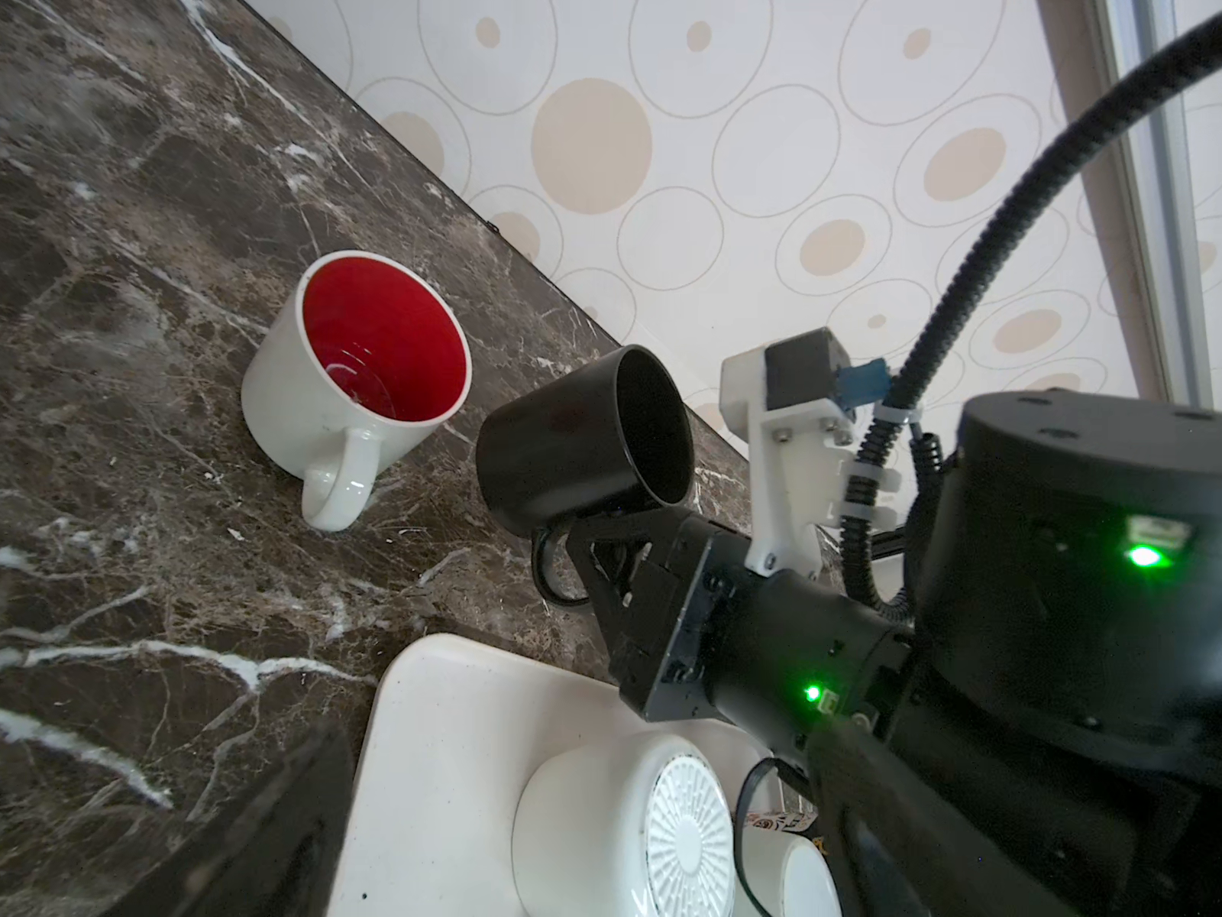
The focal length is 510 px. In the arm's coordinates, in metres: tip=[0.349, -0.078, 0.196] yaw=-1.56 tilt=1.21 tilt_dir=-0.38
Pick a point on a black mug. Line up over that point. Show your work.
Black mug: at (583, 445)
Going straight down, the gripper lands at: (242, 794)
Error right in the image: about 0.066 m
Error up in the image: about 0.127 m
Image right, in the arm's axes = (cos(yaw), sin(yaw)) = (cos(-1.56), sin(-1.56)) = (0.011, -1.000)
Image up, in the arm's axes = (-sin(yaw), cos(yaw)) = (1.000, 0.011)
Move = error right * image right + error up * image up = 0.066 * (0.011, -1.000) + 0.127 * (1.000, 0.011) = (0.128, -0.065) m
New position = tip + move = (0.349, -0.078) + (0.128, -0.065) = (0.477, -0.143) m
Distance to move = sqrt(0.128^2 + (-0.065)^2) = 0.144 m
Already lined up (within 0.02 m)? 0.144 >= 0.02, so no
